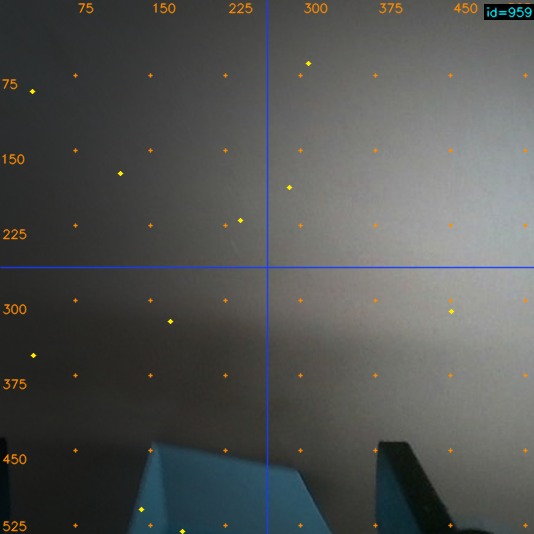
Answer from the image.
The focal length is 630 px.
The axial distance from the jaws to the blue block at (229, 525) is 0.6 inches.
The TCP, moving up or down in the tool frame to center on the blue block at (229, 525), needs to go 1.2 inches down.
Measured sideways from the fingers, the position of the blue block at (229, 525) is 0.4 inches right.
